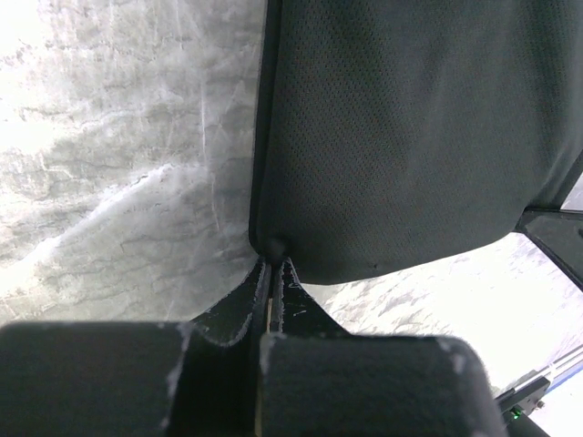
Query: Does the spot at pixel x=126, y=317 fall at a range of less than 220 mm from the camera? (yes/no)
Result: yes
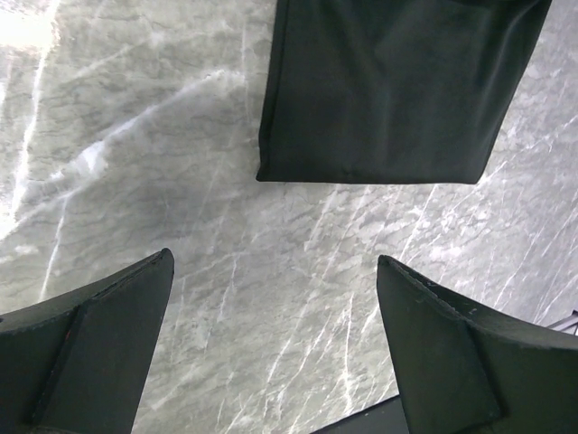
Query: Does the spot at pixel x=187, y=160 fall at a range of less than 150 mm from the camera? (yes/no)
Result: no
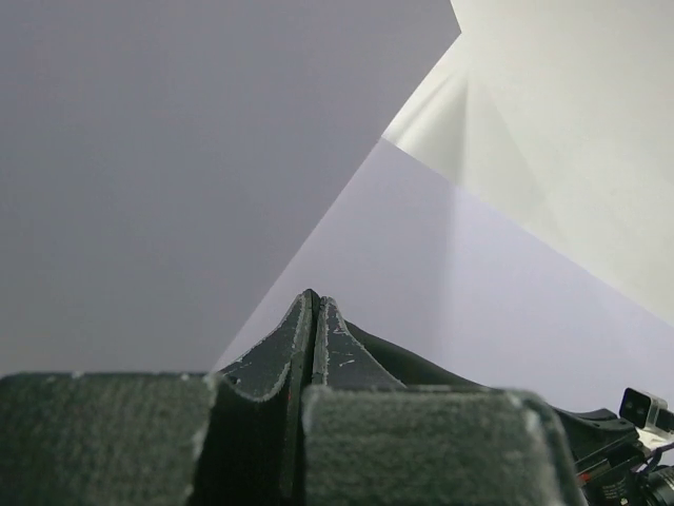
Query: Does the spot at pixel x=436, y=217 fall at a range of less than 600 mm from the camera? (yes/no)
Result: no
